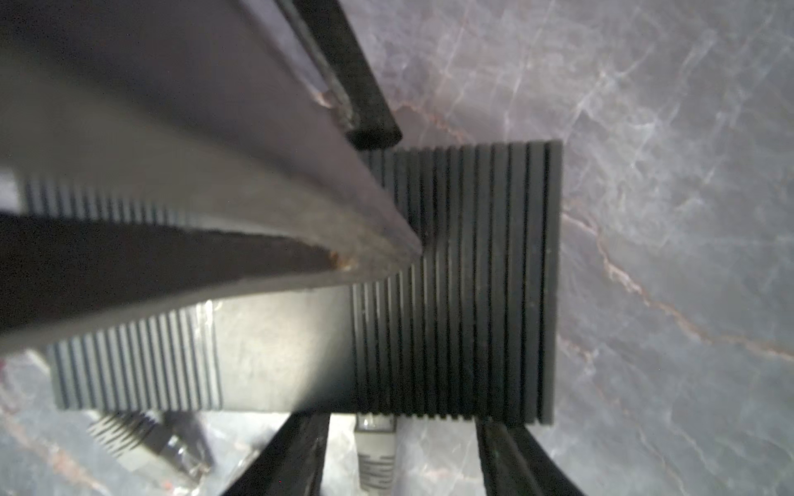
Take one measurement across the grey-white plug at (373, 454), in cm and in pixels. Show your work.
Physical span ≈ 1.2 cm
Edges: (357, 454), (395, 454)
Span in the image = 395 − 357 = 38 px
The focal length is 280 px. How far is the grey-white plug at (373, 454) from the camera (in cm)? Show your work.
Depth = focal length × physical span / span in the image = 280 × 1.2 / 38 = 8.8 cm
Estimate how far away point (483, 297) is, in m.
0.065
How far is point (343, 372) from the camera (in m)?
0.071
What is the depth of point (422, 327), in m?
0.069
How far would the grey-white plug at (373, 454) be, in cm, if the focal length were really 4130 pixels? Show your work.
Depth = focal length × physical span / span in the image = 4130 × 1.2 / 38 = 130.4 cm
